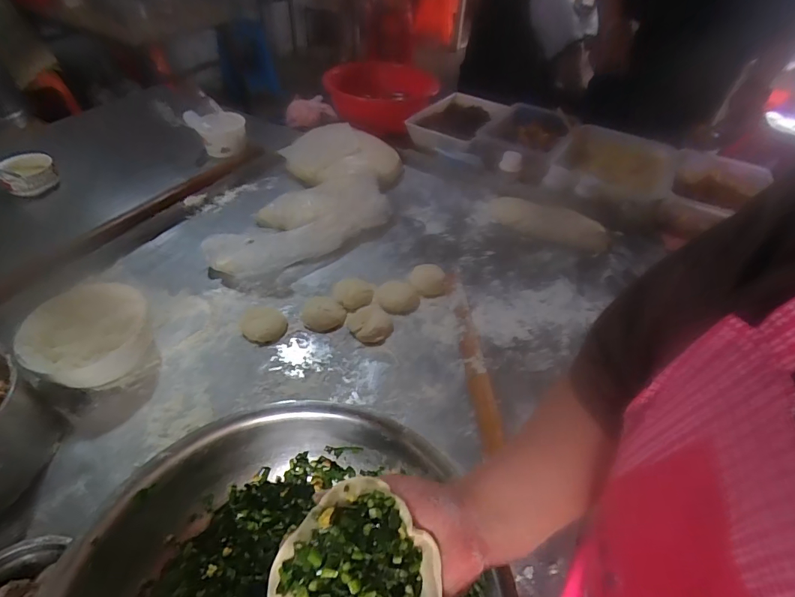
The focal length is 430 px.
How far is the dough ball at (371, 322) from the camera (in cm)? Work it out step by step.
Edges: (349, 313), (380, 344)
Real size ~ 7.0 cm
Size in pixels = sqrt((380 - 349)**2 + (344 - 313)**2) = 44 px
Distance = focal length * real size / size in pixels = 430 * 7.0 / 44 = 68.4 cm
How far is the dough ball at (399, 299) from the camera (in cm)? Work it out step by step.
Edges: (373, 297), (419, 297)
Real size ~ 7.8 cm
Size in pixels = 419 - 373 = 46 px
Distance = focal length * real size / size in pixels = 430 * 7.8 / 46 = 72.9 cm
